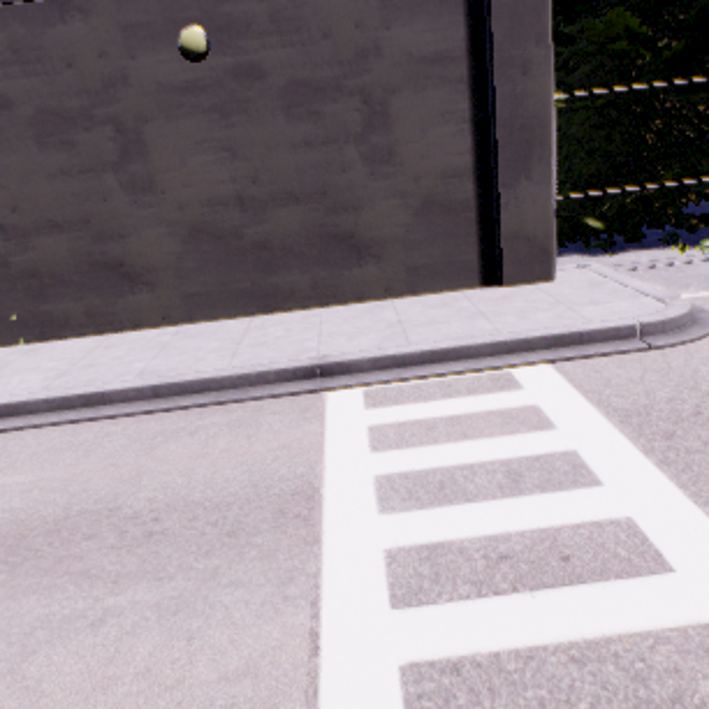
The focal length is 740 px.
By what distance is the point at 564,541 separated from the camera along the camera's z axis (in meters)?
5.12

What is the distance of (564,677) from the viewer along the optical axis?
12.1ft

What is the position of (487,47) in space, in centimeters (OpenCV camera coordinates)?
(215, -466, 1280)

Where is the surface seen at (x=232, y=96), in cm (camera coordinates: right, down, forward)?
(-187, -391, 1295)

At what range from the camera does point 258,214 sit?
1336cm

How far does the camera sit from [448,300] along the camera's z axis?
13.0 m

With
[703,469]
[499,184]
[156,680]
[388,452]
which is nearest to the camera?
[156,680]

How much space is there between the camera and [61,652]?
15.0 feet

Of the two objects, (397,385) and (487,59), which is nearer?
(397,385)

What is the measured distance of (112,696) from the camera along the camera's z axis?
407 centimetres

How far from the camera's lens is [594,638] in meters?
3.98

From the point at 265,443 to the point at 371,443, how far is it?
1.20 meters

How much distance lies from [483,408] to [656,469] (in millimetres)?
2384

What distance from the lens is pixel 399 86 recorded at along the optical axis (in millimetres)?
12967

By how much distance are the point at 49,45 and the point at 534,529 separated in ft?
36.5

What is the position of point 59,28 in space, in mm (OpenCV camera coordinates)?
(-4390, -4701, 12708)

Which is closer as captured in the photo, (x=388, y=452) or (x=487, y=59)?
(x=388, y=452)

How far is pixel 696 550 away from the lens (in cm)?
476

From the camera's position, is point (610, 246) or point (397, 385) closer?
point (397, 385)

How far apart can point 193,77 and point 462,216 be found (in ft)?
15.7

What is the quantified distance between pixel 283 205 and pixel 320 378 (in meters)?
4.45

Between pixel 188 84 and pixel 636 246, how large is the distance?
10.1m

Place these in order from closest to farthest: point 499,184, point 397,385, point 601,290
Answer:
point 397,385 < point 601,290 < point 499,184
